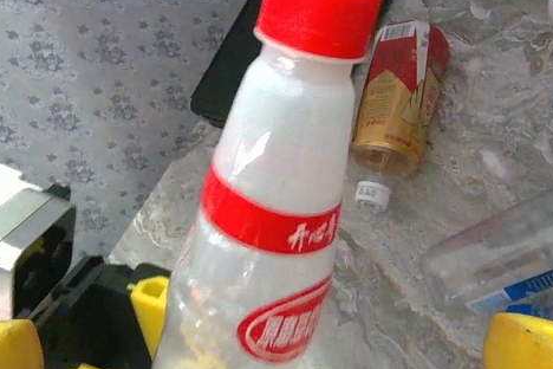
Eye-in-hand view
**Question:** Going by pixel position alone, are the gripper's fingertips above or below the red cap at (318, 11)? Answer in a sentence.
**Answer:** The gripper's fingertips appear below the red cap at (318, 11) in the picture.

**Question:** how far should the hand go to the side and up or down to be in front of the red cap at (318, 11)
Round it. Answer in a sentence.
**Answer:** Lining the jaws up with the red cap at (318, 11) requires a translation of 1 centimetre to the right and 6 centimetres up.

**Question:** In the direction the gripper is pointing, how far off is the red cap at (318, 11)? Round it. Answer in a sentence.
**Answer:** Counting only the direction the gripper points, the red cap at (318, 11) is ahead of the jaw tips by 5 centimetres.

